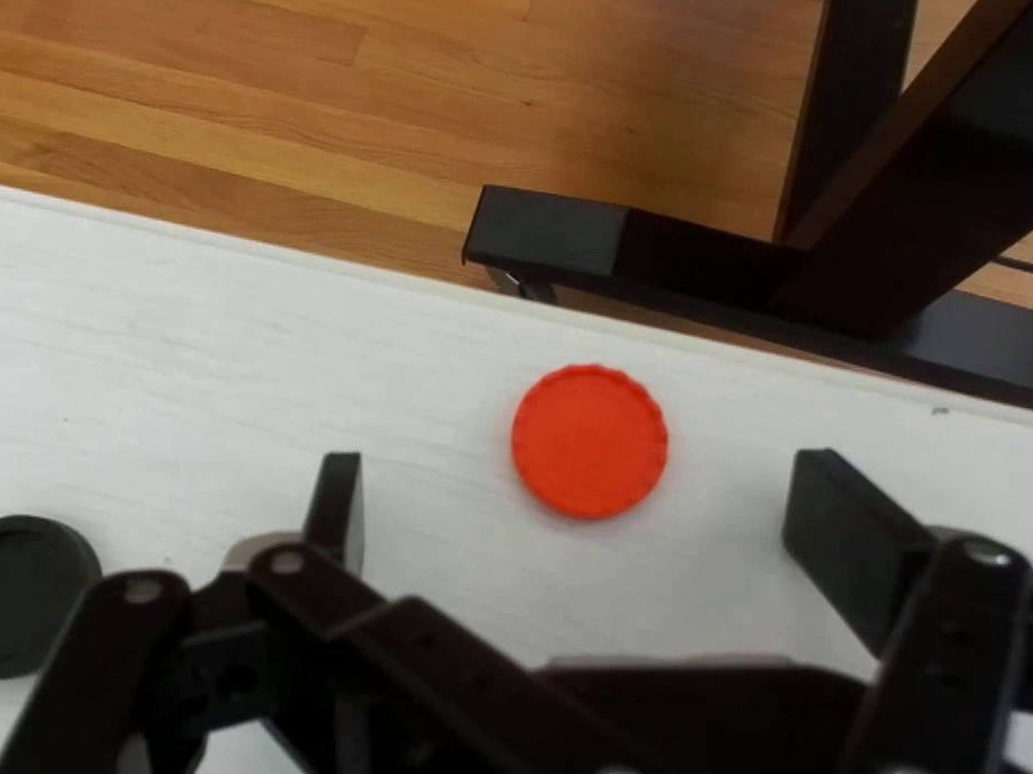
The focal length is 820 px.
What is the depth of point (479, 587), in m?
0.159
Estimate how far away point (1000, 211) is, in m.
0.496
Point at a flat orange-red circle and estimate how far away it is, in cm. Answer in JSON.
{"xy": [588, 442], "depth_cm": 16.6}
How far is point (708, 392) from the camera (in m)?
0.170
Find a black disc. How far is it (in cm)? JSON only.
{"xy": [11, 596], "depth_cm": 16.0}
